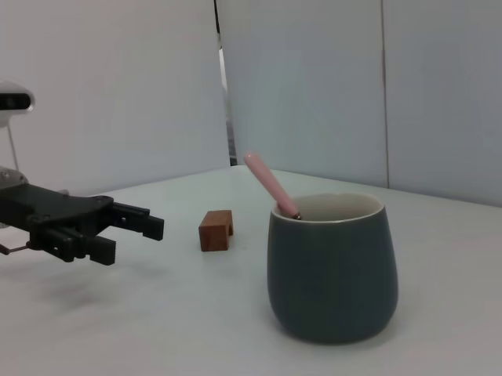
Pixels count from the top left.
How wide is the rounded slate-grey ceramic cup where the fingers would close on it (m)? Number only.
0.088
